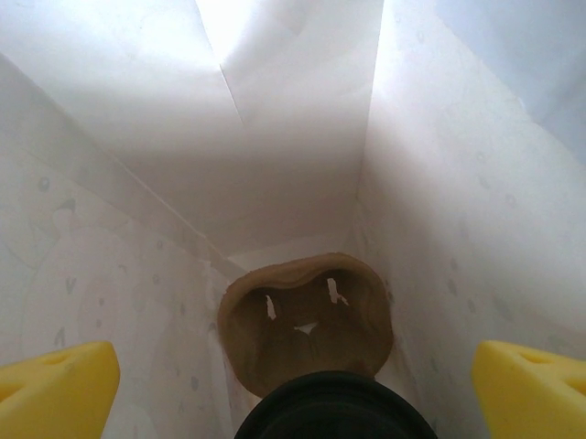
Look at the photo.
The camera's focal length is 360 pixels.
- distance camera the spot at pixel column 564, row 408
A) 108 mm B) 63 mm
- B
- Estimate how far from the lens the spot at pixel column 21, row 396 is.
A) 65 mm B) 40 mm
- A
- quick q: the spot at pixel column 28, row 420 farther from cam than the spot at pixel column 100, row 402?
A) Yes B) No
- B
- Judge whether the spot at pixel column 551, row 379 lies more than 40 mm away from the camera.
A) No B) Yes
- B
- Let me know the depth of the spot at pixel column 522, row 424.
A) 75 mm B) 135 mm C) 244 mm D) 42 mm
- A
- How much distance lies between the spot at pixel column 564, row 408 and the spot at pixel column 28, row 420, point to point?
A) 96 mm B) 49 mm
- A
